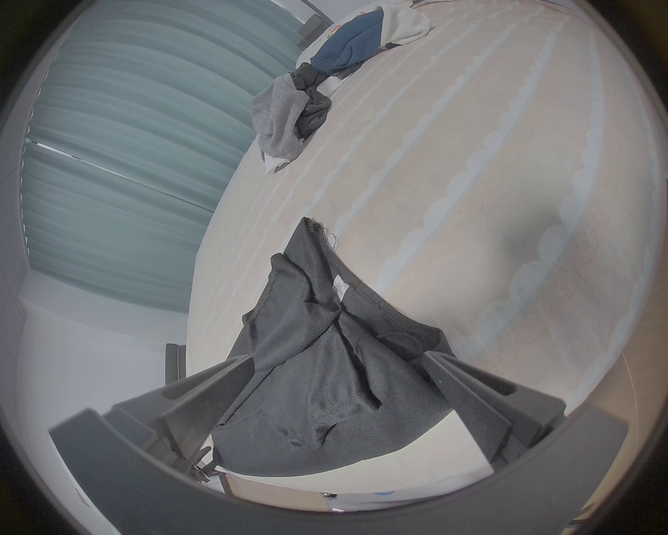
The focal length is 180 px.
* **more distant of pixel [308, 300] / pixel [482, 329]:** pixel [308, 300]
* **depth diff pixel [187, 316] - pixel [442, 216]:** 191.0 cm
* **nearest to cam (pixel [220, 160]|pixel [404, 122]):** pixel [404, 122]
* **line length pixel [482, 329] to pixel [404, 122]:** 21.1 cm
* **camera range to pixel [325, 237]:** 19.9 cm
